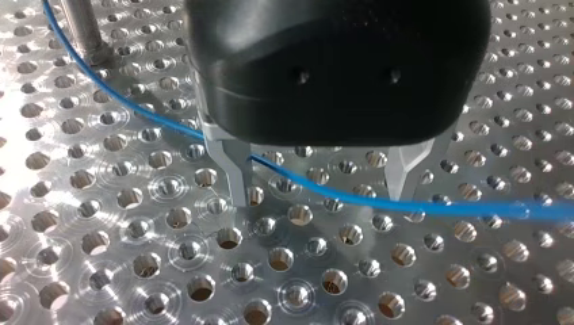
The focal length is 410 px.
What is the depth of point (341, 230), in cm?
15.6
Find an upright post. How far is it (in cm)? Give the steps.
Position in the image: (84, 26)
Edge pixels: (73, 39), (98, 28)
Span in the image = √((98 - 73)² + (39 - 28)²) = 27 px
Real span ≈ 1.2 cm
Distance from the camera = focal length · real span / span in the image = 410 · 1.2 / 27 = 18.2 cm
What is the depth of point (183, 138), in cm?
17.2
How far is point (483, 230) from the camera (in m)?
0.161
